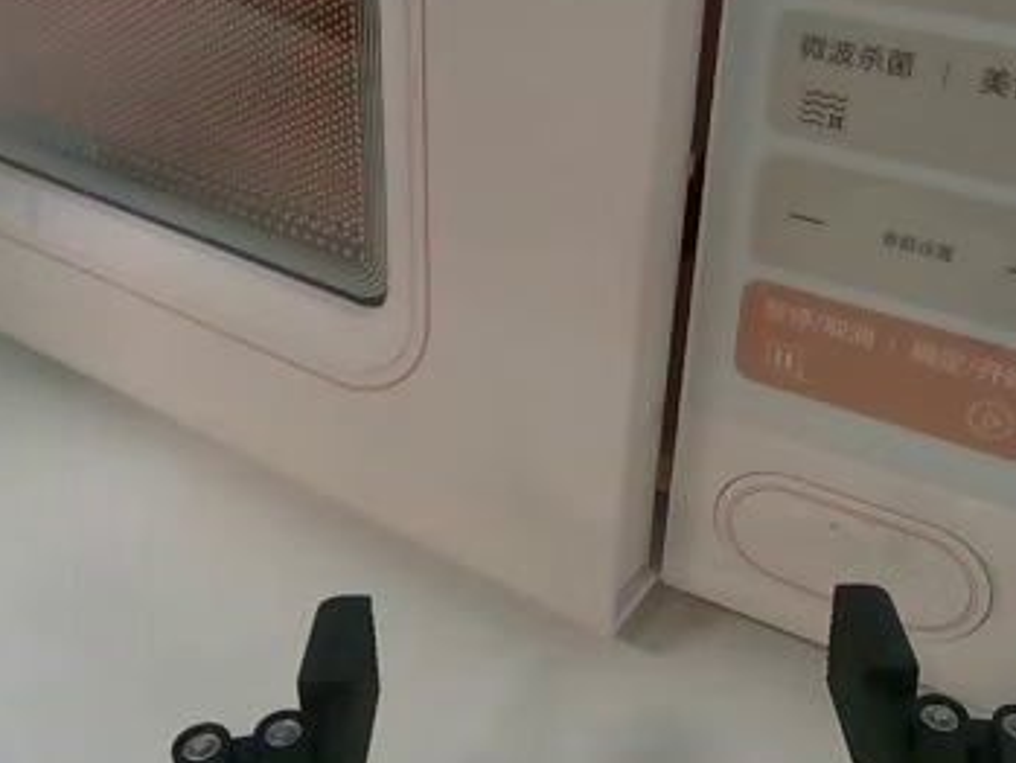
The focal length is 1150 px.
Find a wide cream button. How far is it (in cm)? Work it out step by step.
Position in the image: (834, 546)
Endpoints: (717, 505), (991, 604)
Size in the image = sqrt((991 - 717)^2 + (604 - 505)^2) = 291 px
True size: about 5.8 cm
Depth = focal length * true size / size in the image = 1150 * 5.8 / 291 = 22.9 cm
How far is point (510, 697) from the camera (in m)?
0.256
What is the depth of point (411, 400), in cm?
26.9
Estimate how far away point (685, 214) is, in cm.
22.9
